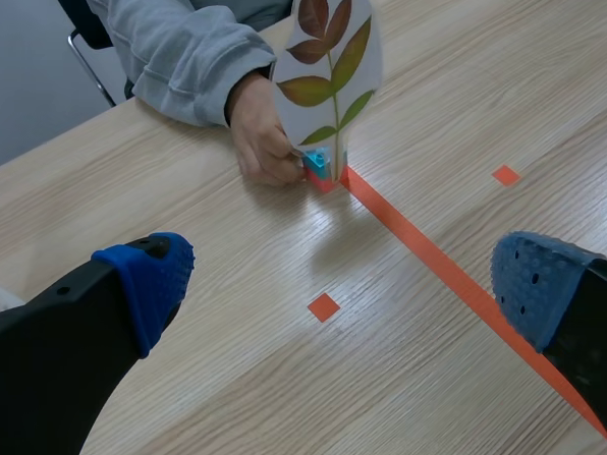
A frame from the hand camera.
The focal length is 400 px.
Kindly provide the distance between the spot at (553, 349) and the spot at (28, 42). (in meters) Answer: 1.045
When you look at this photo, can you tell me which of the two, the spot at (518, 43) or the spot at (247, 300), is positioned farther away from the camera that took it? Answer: spot at (518, 43)
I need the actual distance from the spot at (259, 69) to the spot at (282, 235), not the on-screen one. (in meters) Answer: 0.186
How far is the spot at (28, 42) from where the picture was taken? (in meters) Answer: 0.826
